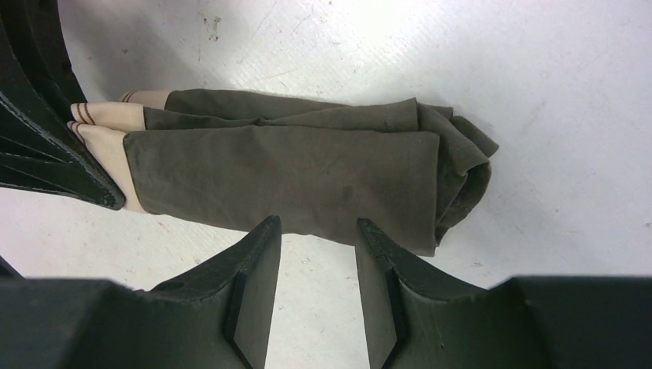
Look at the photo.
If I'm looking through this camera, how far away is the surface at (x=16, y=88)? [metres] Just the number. 0.156
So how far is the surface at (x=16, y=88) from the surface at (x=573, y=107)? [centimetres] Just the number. 28.4
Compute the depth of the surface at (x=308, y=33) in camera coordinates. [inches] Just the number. 8.1
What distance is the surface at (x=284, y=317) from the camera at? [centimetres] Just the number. 28.1
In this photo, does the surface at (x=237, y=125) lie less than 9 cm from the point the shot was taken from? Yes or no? no
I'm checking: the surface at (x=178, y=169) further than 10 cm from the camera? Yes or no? yes
